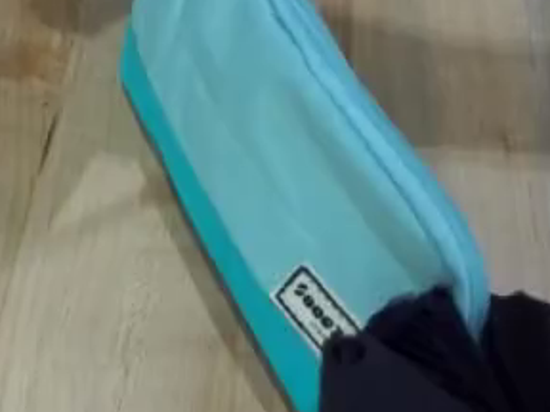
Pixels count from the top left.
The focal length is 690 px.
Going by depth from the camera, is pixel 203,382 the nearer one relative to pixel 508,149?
Yep.

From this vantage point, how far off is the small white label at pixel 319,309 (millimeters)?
About 218 millimetres.

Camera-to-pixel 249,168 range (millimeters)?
About 226 millimetres.

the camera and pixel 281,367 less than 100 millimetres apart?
Nope.

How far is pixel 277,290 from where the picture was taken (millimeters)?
About 226 millimetres.

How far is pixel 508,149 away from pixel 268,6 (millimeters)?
About 160 millimetres.

